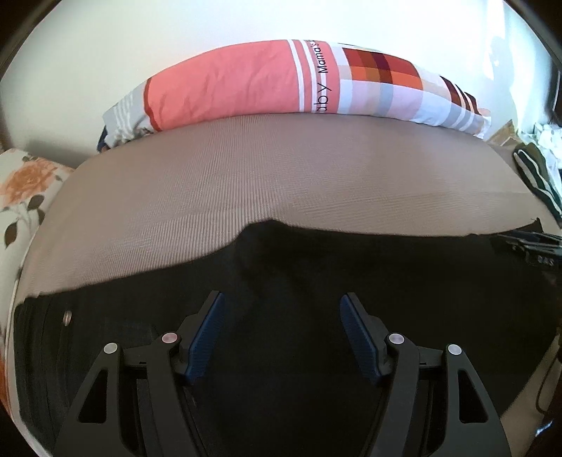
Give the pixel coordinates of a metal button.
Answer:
[67,316]

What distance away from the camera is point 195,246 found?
18.9 centimetres

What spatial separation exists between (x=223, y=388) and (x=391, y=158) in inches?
13.11

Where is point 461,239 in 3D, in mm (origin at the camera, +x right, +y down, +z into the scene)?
(187, 2, 168)

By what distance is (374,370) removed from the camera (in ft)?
0.202

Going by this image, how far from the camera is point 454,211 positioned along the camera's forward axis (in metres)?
0.215

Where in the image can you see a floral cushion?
(25, 190)

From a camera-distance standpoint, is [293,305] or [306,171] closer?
[293,305]

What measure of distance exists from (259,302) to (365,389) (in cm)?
9.2

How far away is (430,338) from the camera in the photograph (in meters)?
0.120

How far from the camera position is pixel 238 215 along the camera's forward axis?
0.691ft

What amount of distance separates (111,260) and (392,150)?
0.409 metres

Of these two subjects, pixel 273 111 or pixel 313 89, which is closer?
pixel 313 89

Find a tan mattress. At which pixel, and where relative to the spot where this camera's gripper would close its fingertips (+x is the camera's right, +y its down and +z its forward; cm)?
(267,176), offset (-1.6, -10.6, 11.6)

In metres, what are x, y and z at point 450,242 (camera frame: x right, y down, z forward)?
(0.166, 0.005, 0.166)

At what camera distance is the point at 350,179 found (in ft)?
0.797

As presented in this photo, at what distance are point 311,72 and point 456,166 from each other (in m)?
0.310

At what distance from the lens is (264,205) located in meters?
0.218

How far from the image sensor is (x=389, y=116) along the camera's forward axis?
36.7 cm
